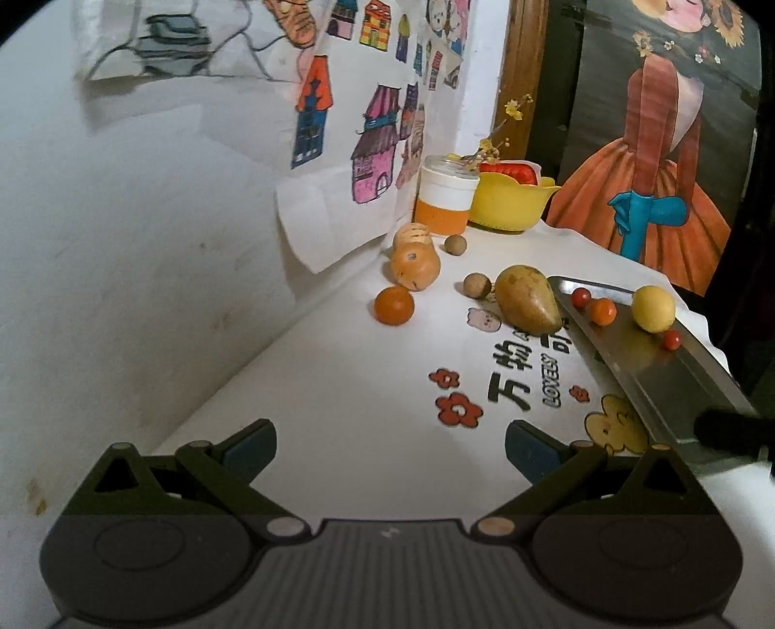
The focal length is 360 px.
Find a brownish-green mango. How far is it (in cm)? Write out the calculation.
Position in the image: (527, 304)
Edges: (512, 265), (539, 336)
Apparent span = sqrt((539 - 512)^2 + (336 - 265)^2) = 76 px
Physical span: about 6.7 cm
Distance = focal length * physical span / apparent span = 360 * 6.7 / 76 = 31.7 cm
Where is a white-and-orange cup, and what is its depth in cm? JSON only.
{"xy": [446, 201], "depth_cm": 46.2}
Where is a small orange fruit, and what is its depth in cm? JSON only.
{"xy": [602, 311], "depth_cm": 33.2}
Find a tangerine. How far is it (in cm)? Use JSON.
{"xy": [394, 304], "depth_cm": 28.0}
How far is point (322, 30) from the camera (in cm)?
16.6
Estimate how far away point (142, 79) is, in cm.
8.7
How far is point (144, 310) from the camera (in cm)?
13.7
